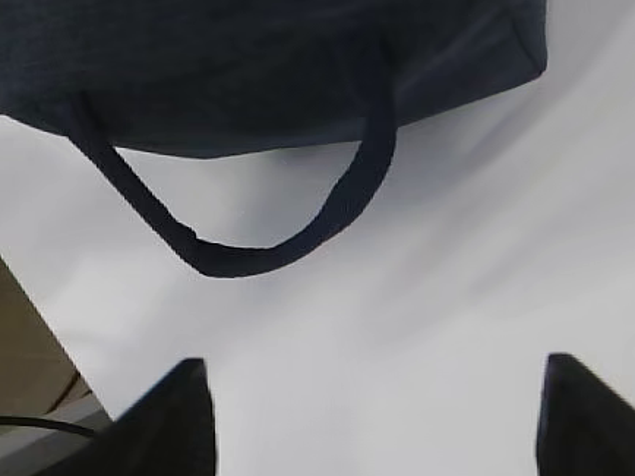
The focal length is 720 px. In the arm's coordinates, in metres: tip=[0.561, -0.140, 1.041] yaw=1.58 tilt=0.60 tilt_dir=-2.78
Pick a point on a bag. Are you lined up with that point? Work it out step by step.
Bag: pixel (243, 32)
Going straight down, the gripper lands at: (477, 367)
Gap right in the image: about -0.071 m
Gap up in the image: about 0.123 m
Image right, in the arm's axes = (cos(yaw), sin(yaw)) = (cos(1.58), sin(1.58)) = (-0.009, 1.000)
Image up, in the arm's axes = (-sin(yaw), cos(yaw)) = (-1.000, -0.009)
Move = gap right * image right + gap up * image up = -0.071 * (-0.009, 1.000) + 0.123 * (-1.000, -0.009) = (-0.122, -0.072) m
Target = tip + move = (0.561, -0.140) + (-0.122, -0.072) = (0.439, -0.212) m
Length of the move = sqrt((-0.122)^2 + (-0.072)^2) = 0.142 m
Lined up (within 0.02 m)? 0.142 >= 0.02, so no
